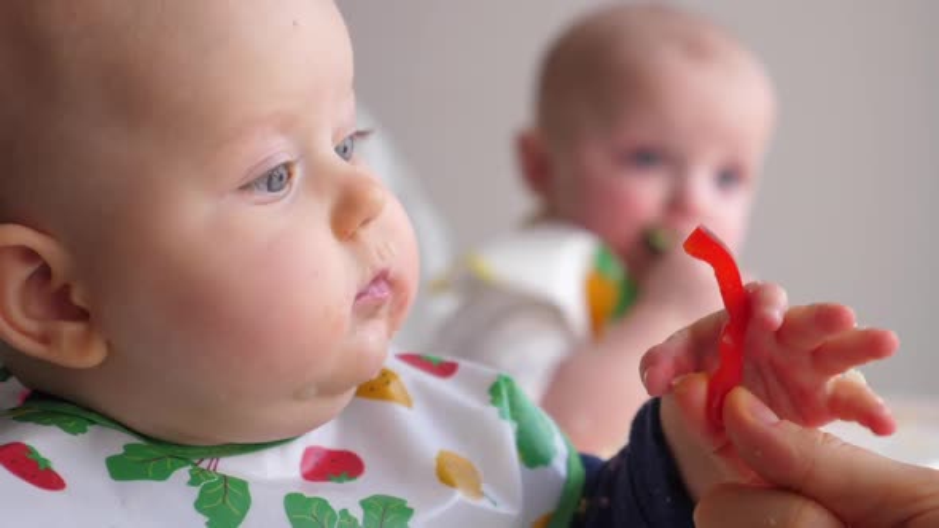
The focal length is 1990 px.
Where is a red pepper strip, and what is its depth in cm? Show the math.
Location: (734, 323)
Edge pixels: (712, 232), (723, 425)
Apparent size = sqrt((723 - 712)^2 + (425 - 232)^2) = 193 px
Actual size: about 6.3 cm
Distance = focal length * actual size / apparent size = 1990 * 6.3 / 193 = 65.0 cm
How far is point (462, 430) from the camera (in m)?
0.758
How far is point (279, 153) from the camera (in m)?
0.659
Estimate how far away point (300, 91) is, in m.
0.658
